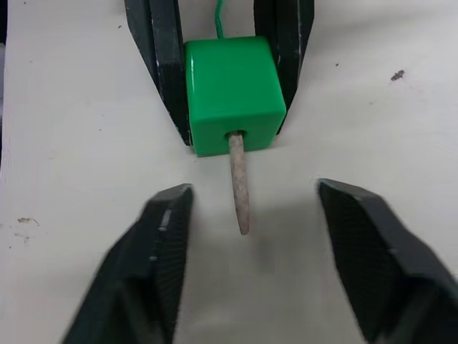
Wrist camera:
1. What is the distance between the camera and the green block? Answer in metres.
0.084 meters
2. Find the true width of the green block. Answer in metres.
0.028 meters
